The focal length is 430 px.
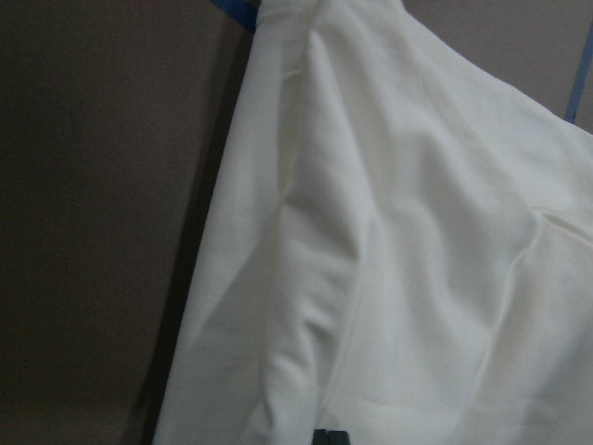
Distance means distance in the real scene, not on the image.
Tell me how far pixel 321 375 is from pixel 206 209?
0.073 metres

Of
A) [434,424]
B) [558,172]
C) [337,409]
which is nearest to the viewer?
[337,409]

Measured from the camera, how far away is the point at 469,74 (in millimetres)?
220

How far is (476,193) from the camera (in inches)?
7.81

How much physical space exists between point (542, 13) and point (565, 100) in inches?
2.15

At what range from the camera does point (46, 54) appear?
0.137m

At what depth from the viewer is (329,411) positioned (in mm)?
158

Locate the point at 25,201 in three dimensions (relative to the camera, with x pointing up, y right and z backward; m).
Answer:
(0.007, -0.084, -0.133)

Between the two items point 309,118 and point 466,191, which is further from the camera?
point 466,191

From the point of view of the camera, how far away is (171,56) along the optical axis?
0.508ft

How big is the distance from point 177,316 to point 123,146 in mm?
62

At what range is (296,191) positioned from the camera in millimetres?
160

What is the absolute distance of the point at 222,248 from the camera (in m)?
0.155

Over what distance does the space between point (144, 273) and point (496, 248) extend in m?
0.160

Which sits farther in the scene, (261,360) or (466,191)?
(466,191)

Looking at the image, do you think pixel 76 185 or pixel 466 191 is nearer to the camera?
pixel 76 185

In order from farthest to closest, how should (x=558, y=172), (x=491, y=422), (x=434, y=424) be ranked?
(x=558, y=172), (x=491, y=422), (x=434, y=424)

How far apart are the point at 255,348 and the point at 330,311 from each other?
0.098 ft

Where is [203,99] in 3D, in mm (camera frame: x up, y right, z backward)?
(47, -35, -160)

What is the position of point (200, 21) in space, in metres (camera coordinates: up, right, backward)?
(0.076, -0.036, -0.160)

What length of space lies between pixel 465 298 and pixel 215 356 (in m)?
0.119

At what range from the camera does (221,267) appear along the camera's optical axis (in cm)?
15.5

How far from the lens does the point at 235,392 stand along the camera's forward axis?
0.152 meters
